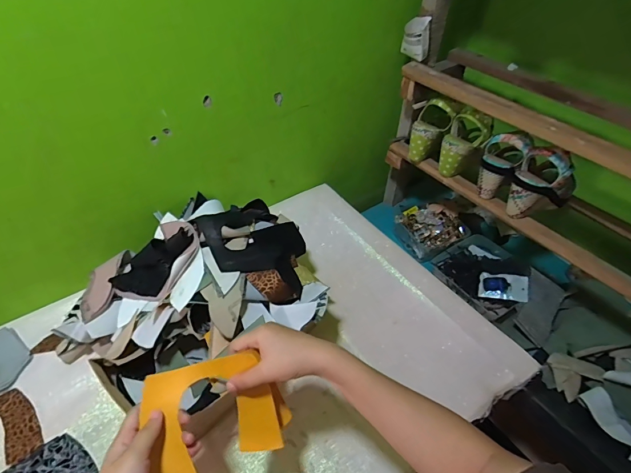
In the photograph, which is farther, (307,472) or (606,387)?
(606,387)

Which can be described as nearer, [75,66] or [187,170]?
[75,66]

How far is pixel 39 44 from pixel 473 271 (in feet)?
2.976

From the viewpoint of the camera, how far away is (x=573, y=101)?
0.695 meters

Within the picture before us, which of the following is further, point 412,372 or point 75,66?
point 412,372

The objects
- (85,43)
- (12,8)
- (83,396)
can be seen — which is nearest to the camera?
(12,8)

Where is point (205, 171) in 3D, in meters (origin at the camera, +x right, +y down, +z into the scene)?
(-0.221, -0.131, 0.735)

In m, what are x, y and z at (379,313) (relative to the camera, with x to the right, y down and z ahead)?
(0.122, 0.147, 0.712)

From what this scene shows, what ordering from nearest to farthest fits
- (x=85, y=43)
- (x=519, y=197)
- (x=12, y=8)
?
(x=12, y=8), (x=85, y=43), (x=519, y=197)

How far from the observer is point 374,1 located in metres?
0.740

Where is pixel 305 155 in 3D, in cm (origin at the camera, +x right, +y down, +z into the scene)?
(-2.4, -19.0, 86.4)

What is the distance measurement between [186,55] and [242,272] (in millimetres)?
358

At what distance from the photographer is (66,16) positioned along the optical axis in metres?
0.471

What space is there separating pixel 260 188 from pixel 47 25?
481 millimetres

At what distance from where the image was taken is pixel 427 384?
2.056 ft

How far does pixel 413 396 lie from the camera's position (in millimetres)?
401

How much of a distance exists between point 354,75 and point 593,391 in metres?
0.799

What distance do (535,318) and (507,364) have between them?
0.238 metres

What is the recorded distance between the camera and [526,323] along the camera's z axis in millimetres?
808

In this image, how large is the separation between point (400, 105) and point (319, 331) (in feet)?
1.952

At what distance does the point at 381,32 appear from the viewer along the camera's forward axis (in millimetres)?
791

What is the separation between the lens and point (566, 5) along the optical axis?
763mm

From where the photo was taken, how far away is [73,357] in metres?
0.631
